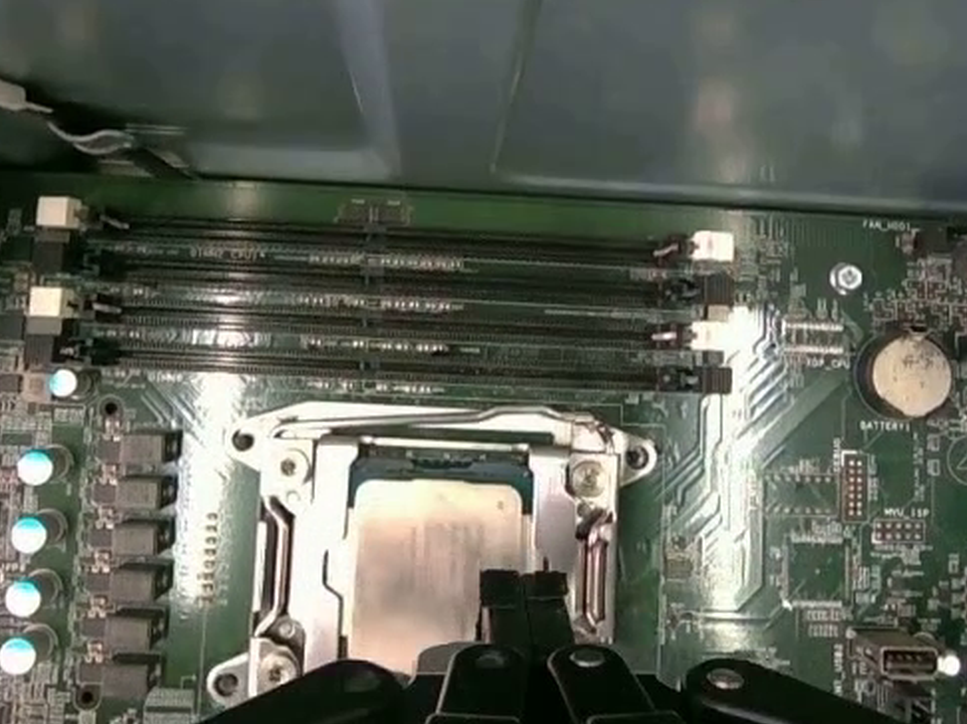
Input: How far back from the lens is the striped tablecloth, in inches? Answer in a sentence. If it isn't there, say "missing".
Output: missing
